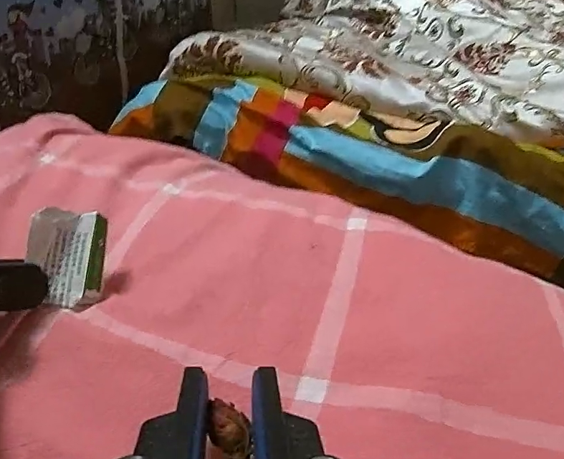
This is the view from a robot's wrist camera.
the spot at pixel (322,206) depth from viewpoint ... 9.5 inches
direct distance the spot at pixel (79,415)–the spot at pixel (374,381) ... 3.9 inches
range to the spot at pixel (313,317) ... 6.6 inches
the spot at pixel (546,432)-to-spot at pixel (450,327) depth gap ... 1.6 inches
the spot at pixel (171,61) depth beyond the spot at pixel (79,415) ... 23.8 inches
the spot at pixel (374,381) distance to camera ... 5.5 inches
